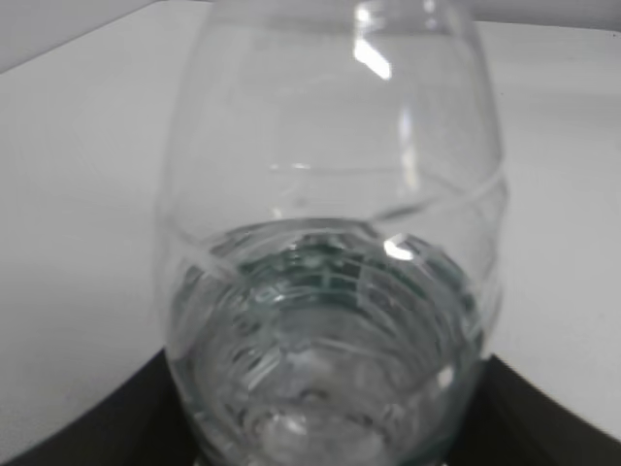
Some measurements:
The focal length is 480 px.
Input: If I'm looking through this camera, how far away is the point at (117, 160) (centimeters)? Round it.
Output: 30cm
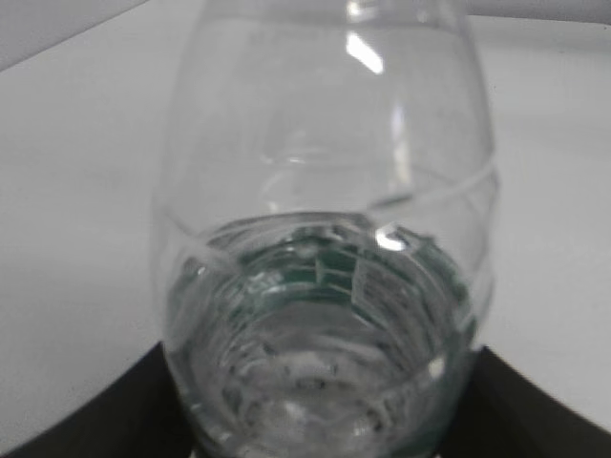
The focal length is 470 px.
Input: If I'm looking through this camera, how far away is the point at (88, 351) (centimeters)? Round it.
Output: 19cm
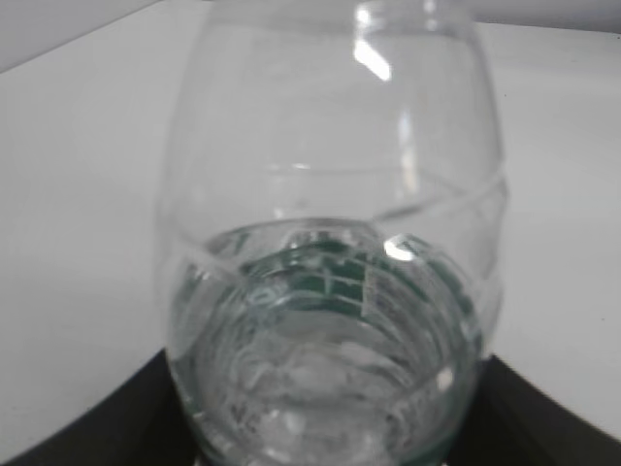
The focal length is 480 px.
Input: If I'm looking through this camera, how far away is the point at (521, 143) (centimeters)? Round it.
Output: 32cm
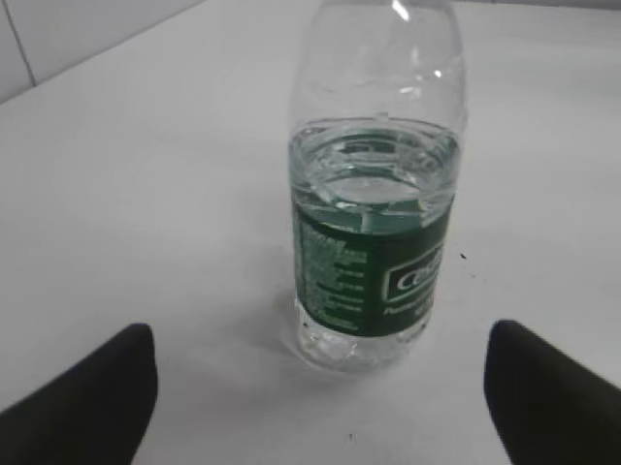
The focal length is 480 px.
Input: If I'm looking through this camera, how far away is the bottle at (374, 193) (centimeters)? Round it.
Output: 15cm
